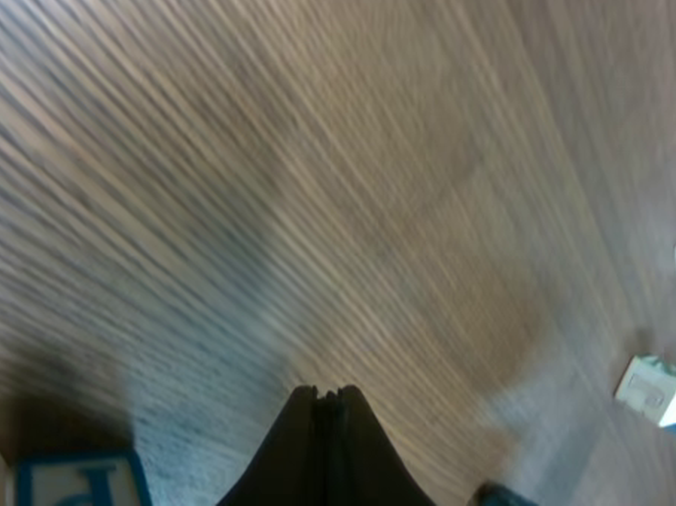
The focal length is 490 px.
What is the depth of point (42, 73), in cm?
9.2
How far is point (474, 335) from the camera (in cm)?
19.7
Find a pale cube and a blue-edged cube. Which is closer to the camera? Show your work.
Pale cube: pixel (655, 389), depth ≈ 28.4 cm
Blue-edged cube: pixel (97, 478), depth ≈ 11.9 cm
Compare the depths: 11.9 < 28.4
Answer: blue-edged cube
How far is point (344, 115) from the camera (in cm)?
12.9
